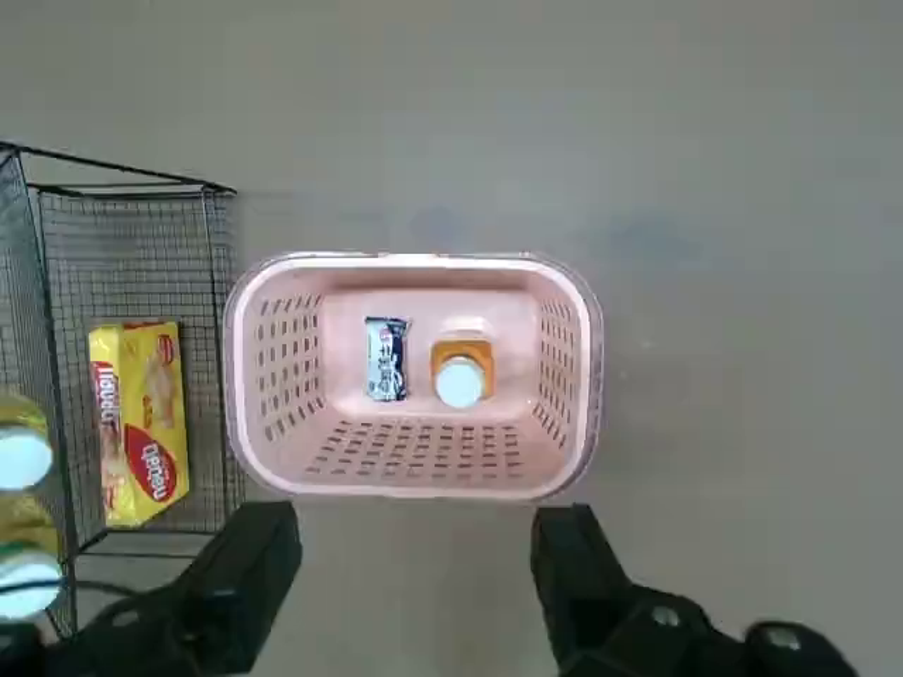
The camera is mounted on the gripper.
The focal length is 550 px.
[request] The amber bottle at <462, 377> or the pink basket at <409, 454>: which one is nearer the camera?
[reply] The amber bottle is the nearer one.
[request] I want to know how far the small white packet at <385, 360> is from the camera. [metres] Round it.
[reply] I'd say 0.58 metres.
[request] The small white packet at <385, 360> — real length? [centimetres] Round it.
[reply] Roughly 9 centimetres at its longest.
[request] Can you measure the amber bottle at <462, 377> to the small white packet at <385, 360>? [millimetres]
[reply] roughly 164 millimetres
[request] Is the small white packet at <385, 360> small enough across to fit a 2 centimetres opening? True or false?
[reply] false
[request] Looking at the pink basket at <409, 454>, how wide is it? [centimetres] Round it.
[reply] Somewhere near 20 centimetres.
